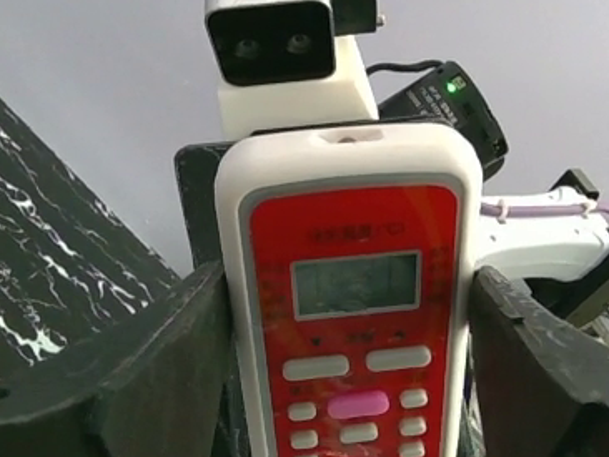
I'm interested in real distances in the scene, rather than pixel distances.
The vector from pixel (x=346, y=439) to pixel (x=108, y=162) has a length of 27.1 inches.
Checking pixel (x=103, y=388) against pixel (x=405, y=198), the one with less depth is pixel (x=103, y=388).
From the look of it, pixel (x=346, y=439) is 6.3 inches from the camera.
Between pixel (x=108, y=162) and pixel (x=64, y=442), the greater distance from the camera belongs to pixel (x=108, y=162).
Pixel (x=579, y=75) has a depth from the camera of 29.7 inches.
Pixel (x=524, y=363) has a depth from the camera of 3.7 inches.
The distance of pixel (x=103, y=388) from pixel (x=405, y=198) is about 2.8 inches.
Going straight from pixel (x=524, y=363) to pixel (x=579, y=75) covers 29.7 inches.
